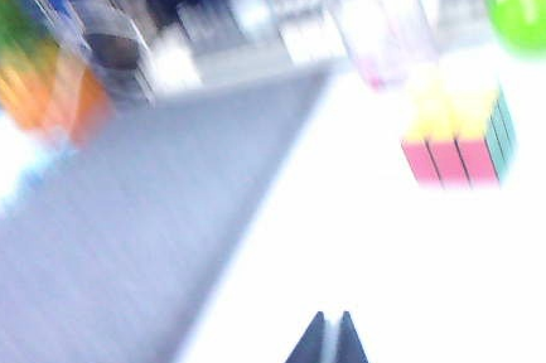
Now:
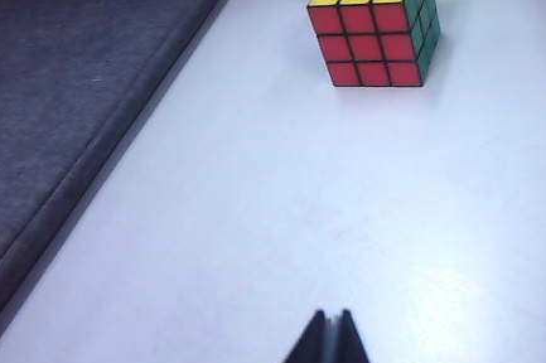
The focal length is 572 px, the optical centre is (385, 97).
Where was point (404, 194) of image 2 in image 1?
[490, 296]
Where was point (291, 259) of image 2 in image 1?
[392, 359]
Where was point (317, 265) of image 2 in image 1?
out of view
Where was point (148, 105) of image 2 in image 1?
[256, 207]
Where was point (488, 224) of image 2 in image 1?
out of view
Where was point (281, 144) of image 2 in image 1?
[375, 245]
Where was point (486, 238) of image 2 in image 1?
out of view
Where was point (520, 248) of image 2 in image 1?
out of view
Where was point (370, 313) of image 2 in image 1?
out of view
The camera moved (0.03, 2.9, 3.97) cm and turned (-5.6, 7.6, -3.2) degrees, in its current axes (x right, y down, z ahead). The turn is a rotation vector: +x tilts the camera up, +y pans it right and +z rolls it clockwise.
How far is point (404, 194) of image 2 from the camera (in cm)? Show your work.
In image 1: (490, 296)
Lens distortion: small
Corrected for the turn = (490, 296) rotated by (5.6, -7.6, 3.2) degrees = (402, 236)
Parallax in y = 236 − 194 = 42 px
Pixels from centre = 236 − 97 = 139 px
Depth = (focal length × move down − pixels from centre × move ahead) / parallax = (572 × 2.9 − 139 × 3.97) / 42 = (1658.8 − 551.83) / 42 = 1106.97 / 42 = 26.4 cm
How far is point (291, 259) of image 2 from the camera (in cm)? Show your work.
In image 1: (392, 359)
Lens distortion: small
Corrected for the turn = (392, 359) rotated by (5.6, -7.6, 3.2) degrees = (304, 294)
Parallax in y = 294 − 259 = 35 px
Pixels from centre = 294 − 97 = 197 px
Depth = (focal length × move down − pixels from centre × move ahead) / parallax = (572 × 2.9 − 197 × 3.97) / 35 = (1658.8 − 782.09) / 35 = 876.71 / 35 = 25.0 cm
